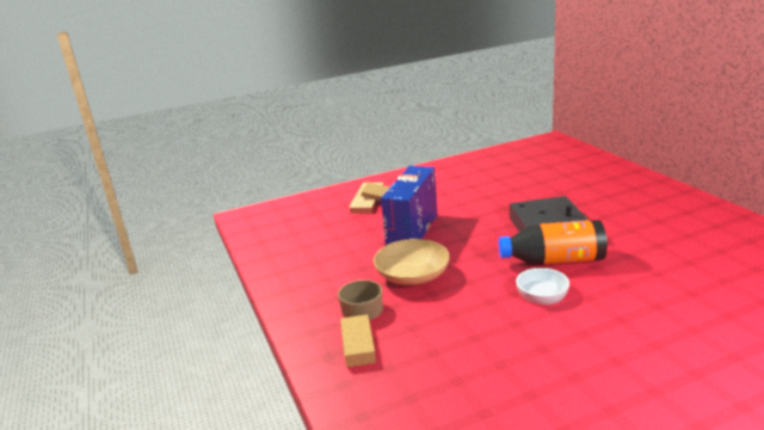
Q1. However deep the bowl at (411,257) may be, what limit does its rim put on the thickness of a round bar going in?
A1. 0.103 m.

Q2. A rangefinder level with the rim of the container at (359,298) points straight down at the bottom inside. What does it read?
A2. 0.024 m.

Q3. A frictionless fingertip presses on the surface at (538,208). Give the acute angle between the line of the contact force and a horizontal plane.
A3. 89 deg.

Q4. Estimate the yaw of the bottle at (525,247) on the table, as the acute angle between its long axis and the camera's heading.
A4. 88 deg.

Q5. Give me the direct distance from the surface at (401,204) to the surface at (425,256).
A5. 0.083 m.

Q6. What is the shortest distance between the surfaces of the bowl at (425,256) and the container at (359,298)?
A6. 0.022 m.

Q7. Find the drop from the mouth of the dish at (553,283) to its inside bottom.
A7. 0.015 m.

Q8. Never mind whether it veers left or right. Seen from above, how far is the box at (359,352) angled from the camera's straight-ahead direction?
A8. 5 deg.

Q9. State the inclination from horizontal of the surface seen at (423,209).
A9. 90 deg.

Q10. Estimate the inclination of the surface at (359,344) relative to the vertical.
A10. 90 deg.

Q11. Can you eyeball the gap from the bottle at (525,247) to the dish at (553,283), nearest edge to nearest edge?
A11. 0.018 m.

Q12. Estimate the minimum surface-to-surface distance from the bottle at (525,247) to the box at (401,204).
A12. 0.129 m.

